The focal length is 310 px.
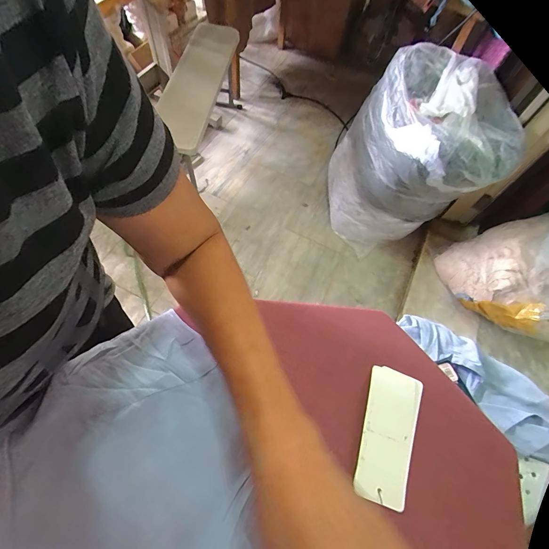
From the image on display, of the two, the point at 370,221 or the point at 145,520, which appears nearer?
the point at 145,520

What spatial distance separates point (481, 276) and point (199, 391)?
1175mm

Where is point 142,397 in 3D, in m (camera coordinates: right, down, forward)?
(-0.128, 0.120, 0.300)

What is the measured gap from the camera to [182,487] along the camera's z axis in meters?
0.267

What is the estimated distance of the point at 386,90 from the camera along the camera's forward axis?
107.4cm

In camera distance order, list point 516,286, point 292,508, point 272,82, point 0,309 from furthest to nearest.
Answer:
point 272,82 > point 516,286 > point 292,508 > point 0,309

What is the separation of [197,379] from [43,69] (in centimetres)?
26.6

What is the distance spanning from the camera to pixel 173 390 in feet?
1.000

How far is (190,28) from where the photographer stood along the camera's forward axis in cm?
189.8

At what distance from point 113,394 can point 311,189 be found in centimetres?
144.3

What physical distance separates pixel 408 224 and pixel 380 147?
41.2 cm

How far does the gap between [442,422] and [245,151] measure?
1.553 m

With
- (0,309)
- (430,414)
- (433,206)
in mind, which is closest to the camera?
(0,309)

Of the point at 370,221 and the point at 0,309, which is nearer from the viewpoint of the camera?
the point at 0,309

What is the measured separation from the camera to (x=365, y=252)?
1463 millimetres

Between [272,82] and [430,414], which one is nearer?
[430,414]

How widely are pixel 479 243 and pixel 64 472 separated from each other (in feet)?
4.618

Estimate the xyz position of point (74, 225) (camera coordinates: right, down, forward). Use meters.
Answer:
(-0.108, -0.027, 0.166)

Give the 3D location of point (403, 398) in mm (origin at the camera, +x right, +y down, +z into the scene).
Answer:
(134, 128, 318)

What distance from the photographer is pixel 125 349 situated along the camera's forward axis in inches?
12.75

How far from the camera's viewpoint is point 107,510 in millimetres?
257

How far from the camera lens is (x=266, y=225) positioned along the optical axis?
4.795 feet

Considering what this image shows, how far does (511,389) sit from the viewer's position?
54.9 centimetres
